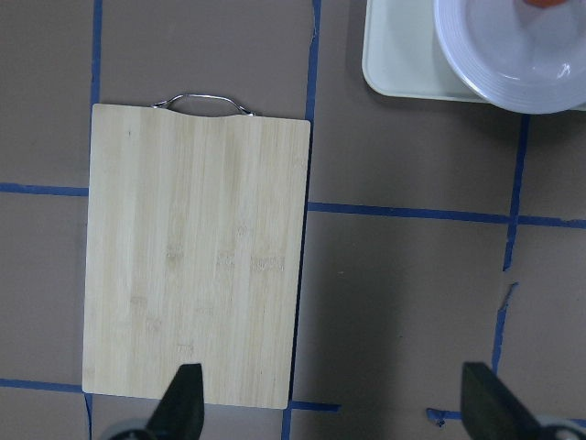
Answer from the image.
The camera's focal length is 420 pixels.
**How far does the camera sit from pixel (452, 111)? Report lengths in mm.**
Depth: 475 mm.

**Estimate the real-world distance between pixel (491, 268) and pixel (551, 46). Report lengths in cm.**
~25.4 cm

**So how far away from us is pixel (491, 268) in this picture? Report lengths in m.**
Estimated at 0.485 m.

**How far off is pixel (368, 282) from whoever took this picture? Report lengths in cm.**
Pixel (368, 282) sits about 49.2 cm away.

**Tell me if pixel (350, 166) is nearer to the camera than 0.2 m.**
no

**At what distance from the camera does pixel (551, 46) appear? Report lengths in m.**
The depth is 0.464 m.

